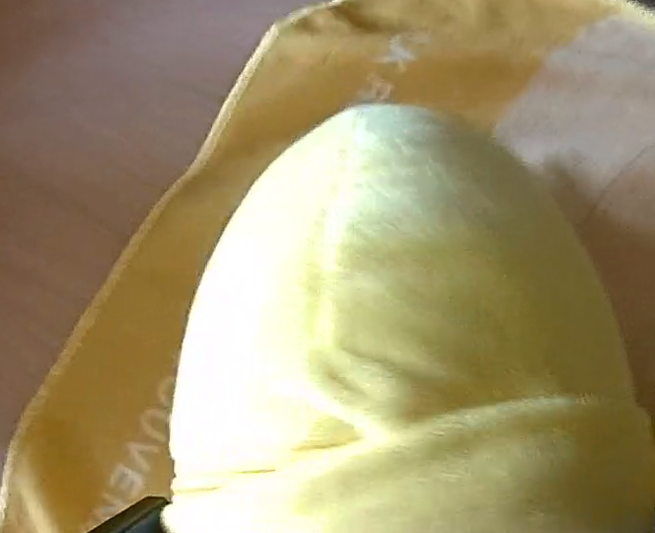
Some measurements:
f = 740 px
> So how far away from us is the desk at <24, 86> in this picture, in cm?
Approximately 26.9cm.
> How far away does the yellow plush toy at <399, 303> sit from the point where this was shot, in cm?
Close to 11.5cm.
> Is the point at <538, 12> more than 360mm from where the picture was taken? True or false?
false
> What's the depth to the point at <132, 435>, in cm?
Depth: 20.5cm.
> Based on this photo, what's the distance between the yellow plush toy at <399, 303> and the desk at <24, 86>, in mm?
Estimated: 217mm.
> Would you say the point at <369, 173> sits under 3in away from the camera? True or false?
false
